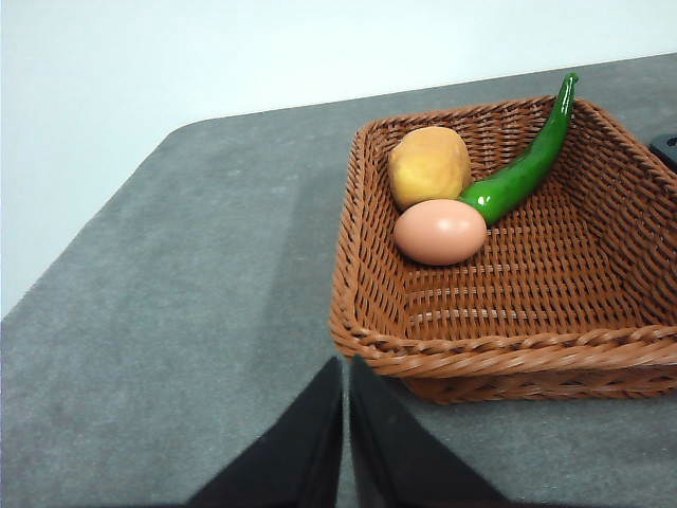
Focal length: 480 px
the pale egg located at (440, 232) est. width ... 2 inches
true distance the long green chili located at (520, 166) to the orange-yellow fruit located at (430, 164) ... 3 inches
